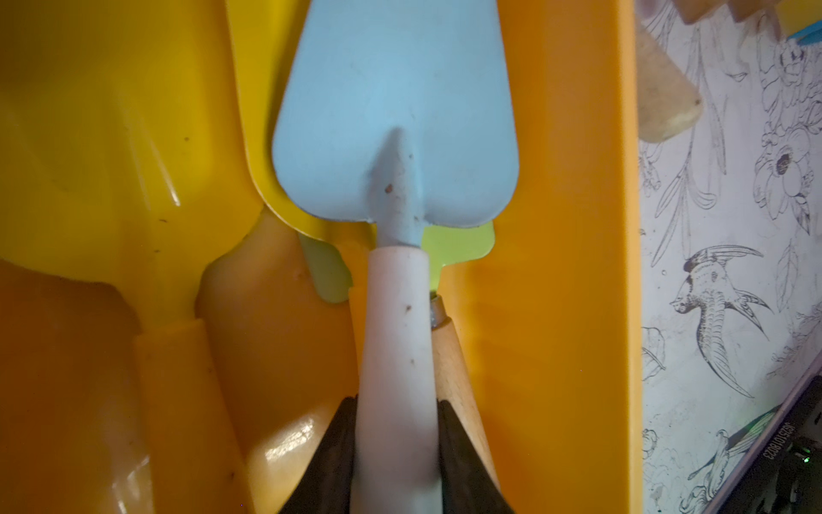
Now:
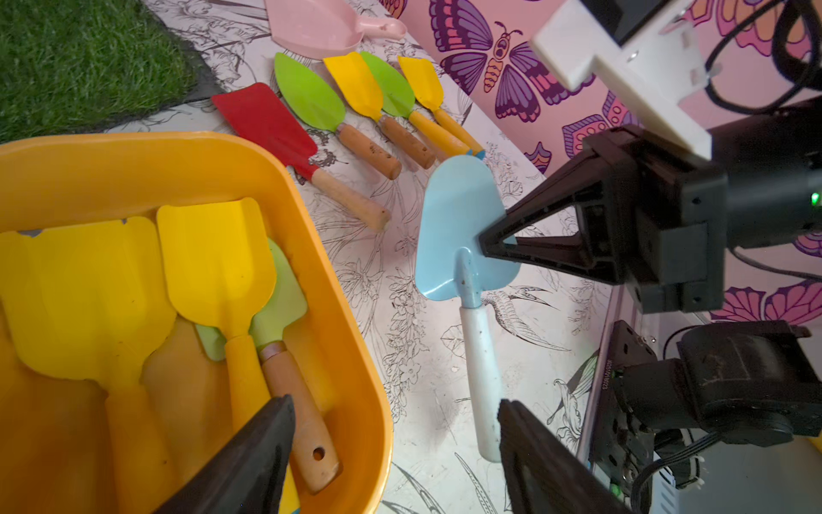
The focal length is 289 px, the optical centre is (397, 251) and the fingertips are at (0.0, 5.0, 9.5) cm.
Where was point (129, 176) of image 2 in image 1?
out of view
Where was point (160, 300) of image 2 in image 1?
[232, 160]
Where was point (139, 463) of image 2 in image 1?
[190, 474]
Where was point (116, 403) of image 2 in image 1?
[154, 358]
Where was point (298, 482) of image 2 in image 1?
out of view
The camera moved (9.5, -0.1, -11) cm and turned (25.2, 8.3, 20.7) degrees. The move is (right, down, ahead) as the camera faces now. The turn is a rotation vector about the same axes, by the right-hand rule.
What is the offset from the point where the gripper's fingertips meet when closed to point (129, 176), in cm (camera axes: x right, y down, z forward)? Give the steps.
In image 1: out of view, so can't triangulate
Depth ≈ 18.6 cm
Right of the camera ≈ -17.3 cm
Down from the camera ≈ -4.5 cm
From the fingertips = (right, down, depth) - fingertips = (-17.3, -4.5, 18.6) - (0.0, 5.0, 9.5) = (-17.3, -9.5, 9.1) cm
Would the fingertips close on that exact spot? no
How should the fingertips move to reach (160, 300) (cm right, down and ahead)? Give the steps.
In image 1: (232, 160)
Lens distortion: small, but non-square pixels can throw off triangulation
Depth ≈ 18.3 cm
Right of the camera ≈ -15.0 cm
Down from the camera ≈ 2.9 cm
From the fingertips = (right, down, depth) - fingertips = (-15.0, 2.9, 18.3) - (0.0, 5.0, 9.5) = (-15.0, -2.1, 8.8) cm
Would the fingertips close on that exact spot? no
